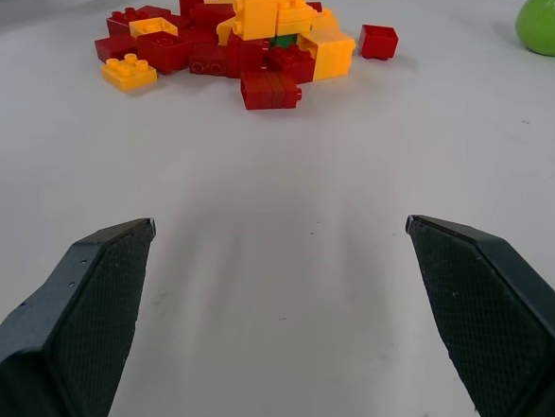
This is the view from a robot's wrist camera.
For the point at (359,66) and the point at (292,139), which is farther from the camera?
=> point at (359,66)
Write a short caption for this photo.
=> Gripper facing a pile of toy bricks
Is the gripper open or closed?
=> Open
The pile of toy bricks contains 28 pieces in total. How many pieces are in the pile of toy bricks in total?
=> 28 pieces
Identify the one closer to the camera: the point at (278,211) or the point at (94,306).
=> point at (94,306)
what depth is the point at (303,293) at
Answer in centimetres. Digits only.
=> 16.3
Quick one: depth of the spot at (286,43)? Answer in centimetres. Digits only.
=> 30.9
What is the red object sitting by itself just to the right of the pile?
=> A toy building brick
